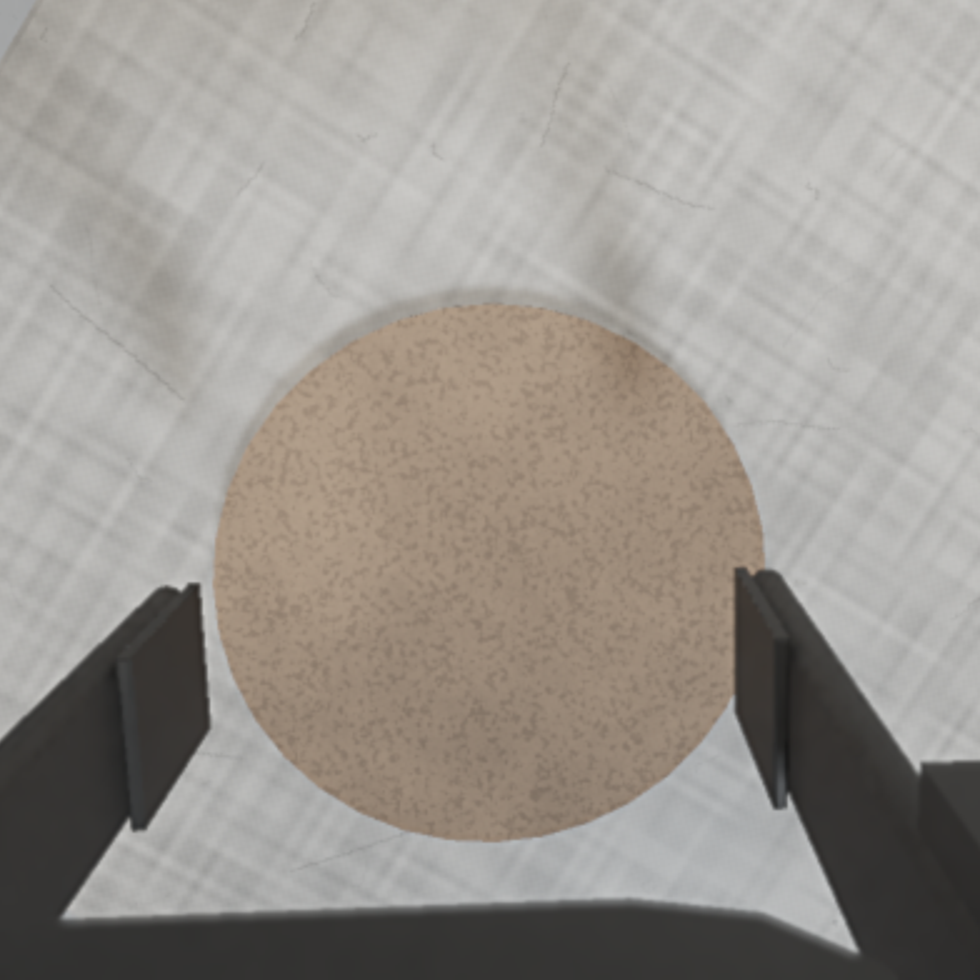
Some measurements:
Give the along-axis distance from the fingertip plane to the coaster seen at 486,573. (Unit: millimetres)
46 mm
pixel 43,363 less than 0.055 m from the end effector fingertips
no
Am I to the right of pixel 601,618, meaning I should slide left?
no
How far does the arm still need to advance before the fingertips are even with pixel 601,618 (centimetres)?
4.7 cm
